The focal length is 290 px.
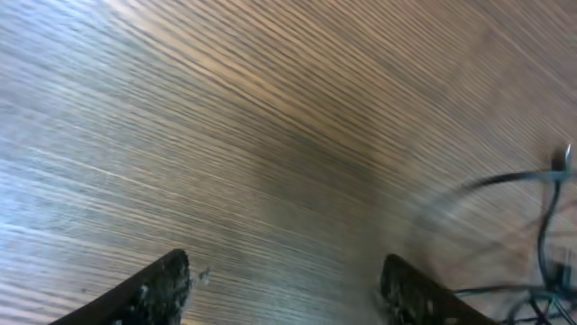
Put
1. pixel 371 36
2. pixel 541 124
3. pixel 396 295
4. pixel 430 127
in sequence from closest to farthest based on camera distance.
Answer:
pixel 396 295, pixel 371 36, pixel 430 127, pixel 541 124

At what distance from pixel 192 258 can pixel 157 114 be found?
74mm

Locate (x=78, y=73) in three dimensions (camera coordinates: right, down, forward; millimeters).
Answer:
(-84, -36, 116)

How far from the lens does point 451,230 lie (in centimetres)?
19.4

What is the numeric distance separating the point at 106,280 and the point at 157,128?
7.9 centimetres

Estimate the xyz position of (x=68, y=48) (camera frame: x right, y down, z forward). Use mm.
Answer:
(-86, -45, 113)

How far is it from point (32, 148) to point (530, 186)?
0.288 m

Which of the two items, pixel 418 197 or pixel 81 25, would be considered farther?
pixel 418 197

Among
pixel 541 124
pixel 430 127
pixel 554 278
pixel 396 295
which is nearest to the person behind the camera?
pixel 396 295

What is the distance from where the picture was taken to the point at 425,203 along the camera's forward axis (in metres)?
0.181

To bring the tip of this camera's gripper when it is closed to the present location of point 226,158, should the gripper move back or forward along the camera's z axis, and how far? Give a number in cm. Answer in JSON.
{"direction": "forward", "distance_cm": 4.6}

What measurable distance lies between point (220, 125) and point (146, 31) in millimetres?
48

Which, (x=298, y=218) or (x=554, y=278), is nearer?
(x=298, y=218)

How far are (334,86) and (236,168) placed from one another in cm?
6.3

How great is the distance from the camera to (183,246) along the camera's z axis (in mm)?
147

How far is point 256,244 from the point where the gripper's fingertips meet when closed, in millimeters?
65

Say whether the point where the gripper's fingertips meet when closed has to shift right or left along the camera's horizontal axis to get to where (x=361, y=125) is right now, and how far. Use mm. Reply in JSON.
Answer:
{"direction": "right", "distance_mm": 39}

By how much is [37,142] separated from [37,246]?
0.048 metres

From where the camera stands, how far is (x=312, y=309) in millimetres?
180

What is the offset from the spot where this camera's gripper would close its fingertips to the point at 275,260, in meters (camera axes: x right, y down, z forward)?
(-0.007, 0.020, 0.068)

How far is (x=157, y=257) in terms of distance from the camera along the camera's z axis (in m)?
0.145

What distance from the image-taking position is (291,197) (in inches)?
6.13

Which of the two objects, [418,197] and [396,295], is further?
[418,197]

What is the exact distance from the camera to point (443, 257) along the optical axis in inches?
7.80

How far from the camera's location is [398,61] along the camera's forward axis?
15.1cm

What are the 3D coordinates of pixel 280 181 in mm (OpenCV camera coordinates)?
(-4, 10, 152)

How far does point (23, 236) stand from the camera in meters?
0.126
